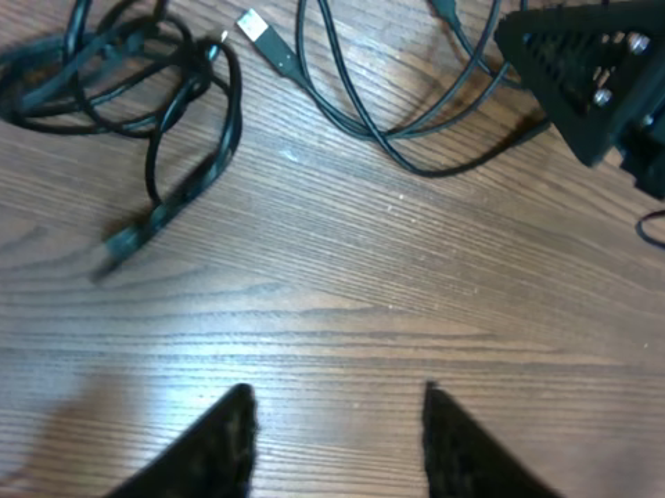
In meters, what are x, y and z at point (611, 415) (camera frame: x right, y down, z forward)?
(0.265, 0.158, 0.416)

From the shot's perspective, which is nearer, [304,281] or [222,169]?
[222,169]

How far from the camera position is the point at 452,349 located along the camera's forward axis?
350mm

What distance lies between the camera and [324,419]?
34.2cm

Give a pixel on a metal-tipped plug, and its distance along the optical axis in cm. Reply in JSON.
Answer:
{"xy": [258, 28], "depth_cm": 24.9}

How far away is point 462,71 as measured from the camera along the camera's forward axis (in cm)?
28.7

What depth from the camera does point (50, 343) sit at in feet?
0.915

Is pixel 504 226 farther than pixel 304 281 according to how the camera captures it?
Yes

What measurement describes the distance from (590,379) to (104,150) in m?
0.423

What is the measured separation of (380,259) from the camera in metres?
0.313

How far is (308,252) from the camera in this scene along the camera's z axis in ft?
0.983

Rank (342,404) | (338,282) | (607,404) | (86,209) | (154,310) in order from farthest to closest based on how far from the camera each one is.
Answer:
1. (607,404)
2. (342,404)
3. (338,282)
4. (154,310)
5. (86,209)

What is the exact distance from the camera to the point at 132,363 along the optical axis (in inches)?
11.58

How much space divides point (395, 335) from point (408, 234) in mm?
78

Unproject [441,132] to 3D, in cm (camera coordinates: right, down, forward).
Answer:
(7.2, -7.8, 29.7)

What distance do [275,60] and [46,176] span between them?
0.468 ft

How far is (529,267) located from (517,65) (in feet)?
0.596

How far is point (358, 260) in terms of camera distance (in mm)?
309
